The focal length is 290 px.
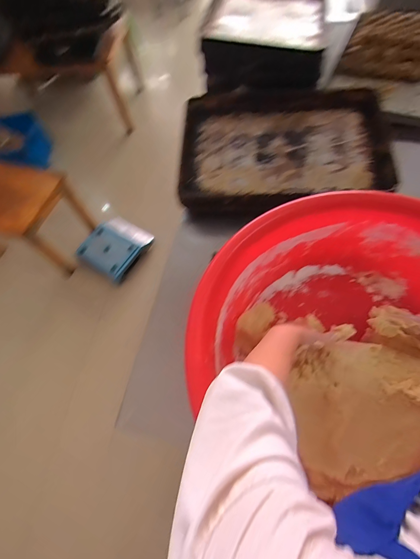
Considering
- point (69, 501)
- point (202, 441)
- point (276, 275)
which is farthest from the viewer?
point (69, 501)

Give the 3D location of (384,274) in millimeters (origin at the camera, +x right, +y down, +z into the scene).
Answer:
(427, -13, 704)

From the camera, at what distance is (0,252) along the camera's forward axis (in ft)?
5.938

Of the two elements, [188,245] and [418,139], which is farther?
[418,139]

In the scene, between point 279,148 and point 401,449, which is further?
point 279,148

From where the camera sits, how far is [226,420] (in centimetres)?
27.3

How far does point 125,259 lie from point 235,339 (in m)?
1.140

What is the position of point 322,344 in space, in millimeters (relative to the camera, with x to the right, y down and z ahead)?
(205, 119, 524)

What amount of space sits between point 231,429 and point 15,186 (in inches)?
63.37

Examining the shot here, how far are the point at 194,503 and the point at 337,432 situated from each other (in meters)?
0.394

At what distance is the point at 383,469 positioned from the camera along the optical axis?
47.2 centimetres

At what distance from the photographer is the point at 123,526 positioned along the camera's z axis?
2.059 metres

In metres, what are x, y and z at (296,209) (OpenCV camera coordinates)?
(0.184, -0.149, 0.606)

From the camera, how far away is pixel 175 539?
0.189 m

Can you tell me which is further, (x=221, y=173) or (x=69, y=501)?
(x=69, y=501)

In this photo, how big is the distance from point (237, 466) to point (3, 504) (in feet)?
8.181

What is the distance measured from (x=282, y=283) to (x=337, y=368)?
262 millimetres

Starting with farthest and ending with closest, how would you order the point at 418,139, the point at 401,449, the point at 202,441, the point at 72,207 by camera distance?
the point at 72,207 > the point at 418,139 > the point at 401,449 > the point at 202,441

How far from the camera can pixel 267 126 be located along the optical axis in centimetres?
98.7

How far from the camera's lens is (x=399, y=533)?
0.195m

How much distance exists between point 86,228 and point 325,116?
4.657 feet

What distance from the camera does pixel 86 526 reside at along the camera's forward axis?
201.2 centimetres

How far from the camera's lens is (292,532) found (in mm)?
155
